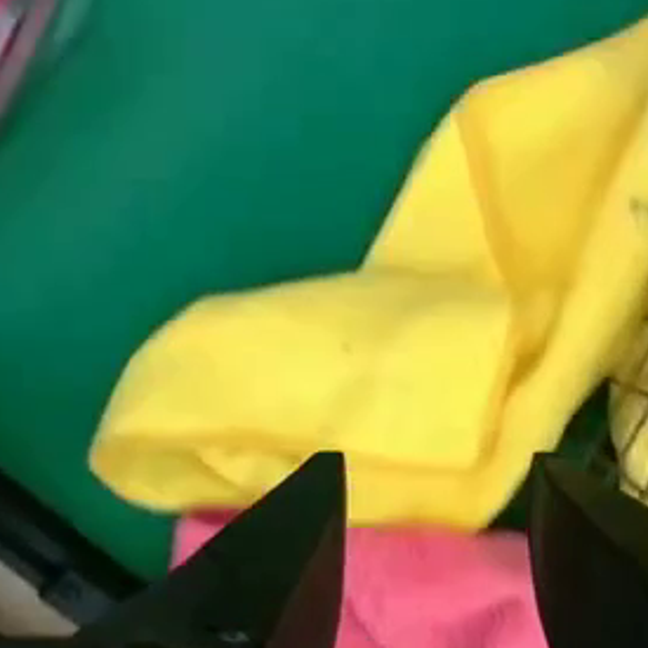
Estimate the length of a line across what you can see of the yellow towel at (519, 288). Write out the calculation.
Physical size ≈ 11.0 cm
Opposite edges: (419, 158), (595, 386)
Size in the image = √((595 - 419)² + (386 - 158)²) = 288 px
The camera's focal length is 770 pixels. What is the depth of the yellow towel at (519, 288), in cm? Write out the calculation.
Distance from the camera = focal length · physical size / size in the image = 770 · 11.0 / 288 = 29.4 cm
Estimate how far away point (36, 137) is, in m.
0.280
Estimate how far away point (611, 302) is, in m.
0.279
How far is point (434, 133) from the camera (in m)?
0.295
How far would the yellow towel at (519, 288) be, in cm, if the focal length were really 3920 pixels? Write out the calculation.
Distance from the camera = focal length · physical size / size in the image = 3920 · 11.0 / 288 = 149.7 cm
